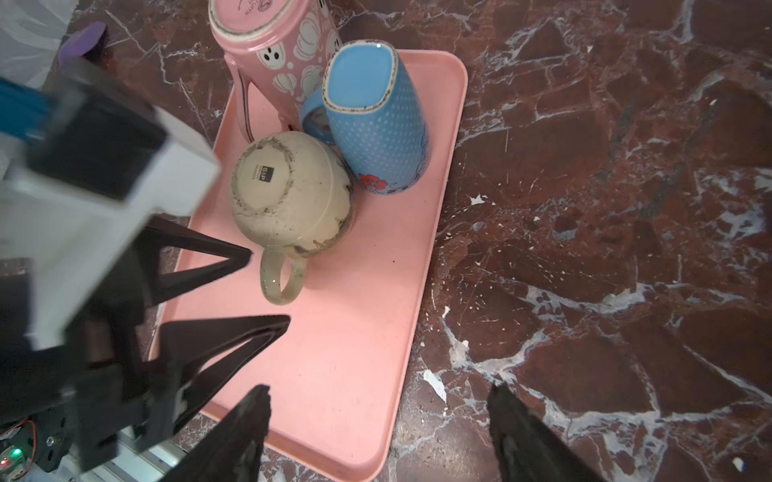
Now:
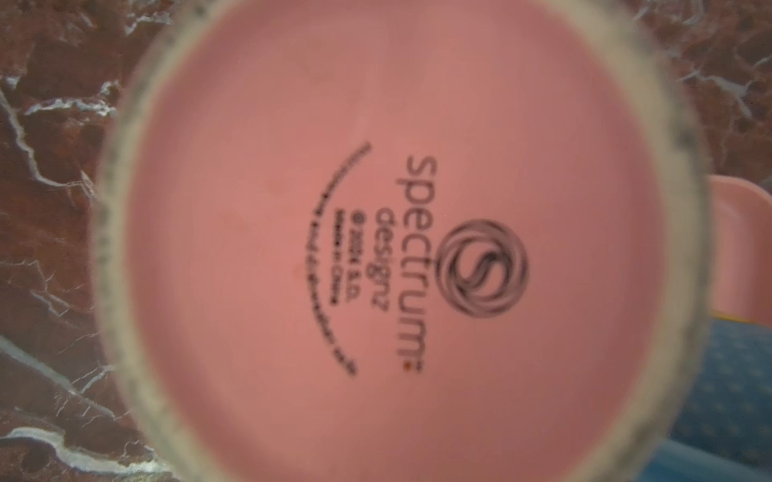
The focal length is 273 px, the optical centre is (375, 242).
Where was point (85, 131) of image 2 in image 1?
[184, 62]
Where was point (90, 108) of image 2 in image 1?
[188, 53]
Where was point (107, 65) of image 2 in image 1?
[198, 36]
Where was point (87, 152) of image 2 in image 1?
[183, 70]
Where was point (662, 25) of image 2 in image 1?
out of view
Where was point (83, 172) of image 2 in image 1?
[180, 78]
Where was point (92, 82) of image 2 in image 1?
[191, 43]
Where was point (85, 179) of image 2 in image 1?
[180, 80]
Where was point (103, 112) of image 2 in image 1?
[192, 54]
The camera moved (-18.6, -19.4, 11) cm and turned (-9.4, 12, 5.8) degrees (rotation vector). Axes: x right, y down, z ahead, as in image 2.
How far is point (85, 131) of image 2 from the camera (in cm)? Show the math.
Same point in image 1: (184, 62)
Lens distortion: small, but non-square pixels can throw off triangulation
Depth by eye ~ 15.8 cm
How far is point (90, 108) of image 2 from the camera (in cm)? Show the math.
Same point in image 1: (188, 53)
Lens distortion: small, but non-square pixels can throw off triangulation
Depth by eye ~ 15.8 cm
